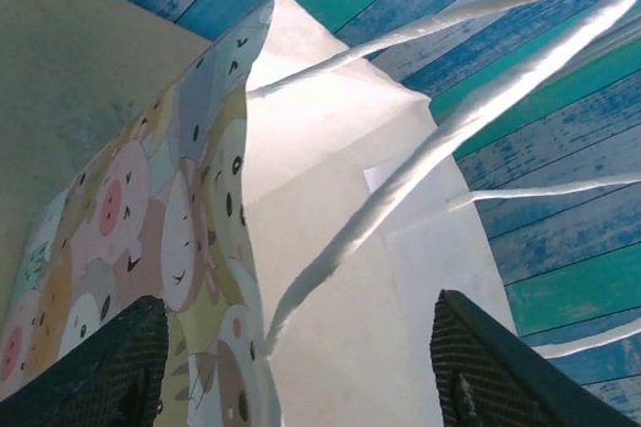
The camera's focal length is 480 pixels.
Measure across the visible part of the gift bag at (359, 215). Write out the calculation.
Physical size: about 18.8 cm
Opposite edges: (123, 132), (492, 262)
Size in the image = sqrt((492 - 123)^2 + (262 - 132)^2) = 391 px
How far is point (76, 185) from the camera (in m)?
0.289
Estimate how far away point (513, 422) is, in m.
0.062
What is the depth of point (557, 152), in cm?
78.9
